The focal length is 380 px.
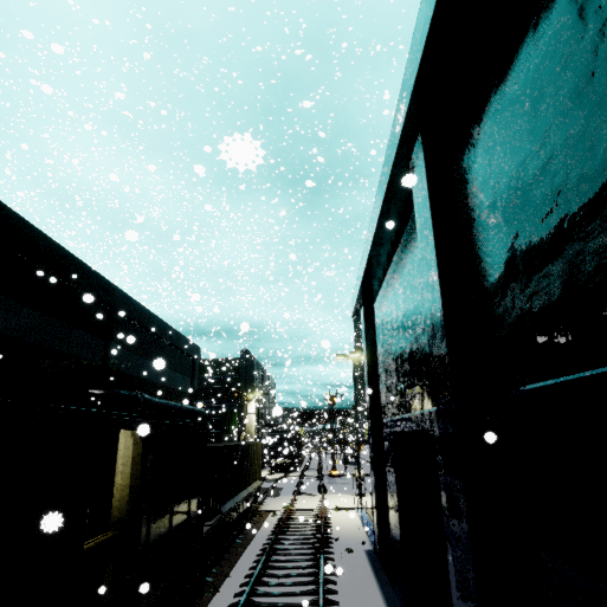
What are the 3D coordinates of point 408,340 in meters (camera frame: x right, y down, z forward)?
(2.96, 1.04, 10.43)

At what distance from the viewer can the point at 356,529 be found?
59.0 ft

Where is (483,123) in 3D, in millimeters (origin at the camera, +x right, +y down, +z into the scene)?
(2682, -2656, 5729)

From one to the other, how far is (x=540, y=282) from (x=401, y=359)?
24.2 ft

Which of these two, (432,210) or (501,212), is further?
(432,210)

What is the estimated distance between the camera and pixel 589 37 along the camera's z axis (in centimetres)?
353

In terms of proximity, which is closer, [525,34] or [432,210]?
[525,34]

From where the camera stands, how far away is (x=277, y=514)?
72.1 feet

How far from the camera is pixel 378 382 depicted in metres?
15.5

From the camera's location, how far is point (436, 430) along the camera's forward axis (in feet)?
26.4

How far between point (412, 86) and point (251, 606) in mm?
12566

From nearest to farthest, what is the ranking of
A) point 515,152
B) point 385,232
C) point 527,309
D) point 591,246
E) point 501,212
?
1. point 591,246
2. point 527,309
3. point 515,152
4. point 501,212
5. point 385,232

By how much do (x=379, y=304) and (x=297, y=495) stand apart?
66.2 feet

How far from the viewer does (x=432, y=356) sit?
6656mm

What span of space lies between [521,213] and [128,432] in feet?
42.6

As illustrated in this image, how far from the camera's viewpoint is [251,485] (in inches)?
852

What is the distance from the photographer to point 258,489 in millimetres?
23872

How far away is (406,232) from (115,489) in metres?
12.1

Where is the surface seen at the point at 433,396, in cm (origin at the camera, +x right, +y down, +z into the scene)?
(291, 209, 820)

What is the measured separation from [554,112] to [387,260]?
855 centimetres

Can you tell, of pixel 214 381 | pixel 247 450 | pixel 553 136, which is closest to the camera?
pixel 553 136

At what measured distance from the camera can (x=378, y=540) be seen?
13560 mm

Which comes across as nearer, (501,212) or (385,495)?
(501,212)
